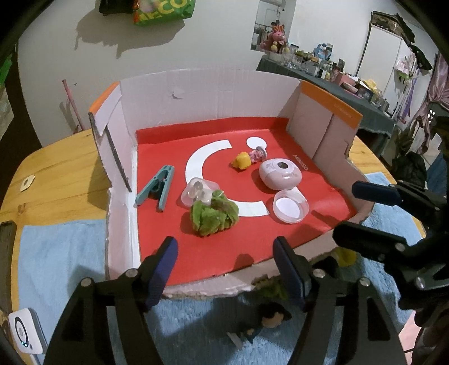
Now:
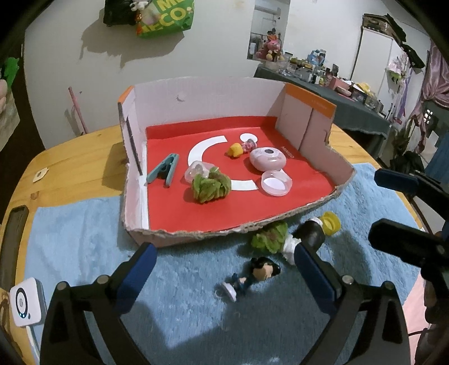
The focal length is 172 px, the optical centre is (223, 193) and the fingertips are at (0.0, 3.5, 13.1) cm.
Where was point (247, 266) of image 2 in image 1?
[255, 314]
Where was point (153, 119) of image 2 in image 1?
[145, 120]
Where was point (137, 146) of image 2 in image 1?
[123, 159]
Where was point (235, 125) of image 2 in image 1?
[241, 126]
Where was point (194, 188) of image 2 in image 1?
[193, 221]
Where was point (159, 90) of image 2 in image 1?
[151, 85]
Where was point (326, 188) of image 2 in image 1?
[343, 210]
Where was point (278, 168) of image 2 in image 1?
[292, 186]
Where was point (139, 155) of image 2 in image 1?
[127, 168]
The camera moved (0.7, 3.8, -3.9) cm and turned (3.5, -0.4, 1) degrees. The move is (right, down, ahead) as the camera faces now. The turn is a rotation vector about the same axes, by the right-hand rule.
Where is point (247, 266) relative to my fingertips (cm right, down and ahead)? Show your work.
In image 1: (255, 314)
Lens distortion: too large to triangulate
Estimated depth ~ 15.2 cm
Right of the camera ~ 2.3 cm
Down from the camera ~ 6.9 cm
Offset = (right, down, depth) - fingertips = (2.3, 6.9, 15.2) - (0.0, 3.5, 13.1) = (2.3, 3.4, 2.1) cm
Between the fingers? no
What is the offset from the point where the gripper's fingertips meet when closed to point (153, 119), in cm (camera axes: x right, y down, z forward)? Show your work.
In image 1: (145, 120)
Lens distortion: too large to triangulate
Estimated depth ~ 25.7 cm
Right of the camera ~ -11.9 cm
Down from the camera ~ -12.7 cm
Offset = (right, down, depth) - fingertips = (-11.9, -12.7, 25.7) - (0.0, 3.5, 13.1) = (-11.9, -16.2, 12.6) cm
Between the fingers? no
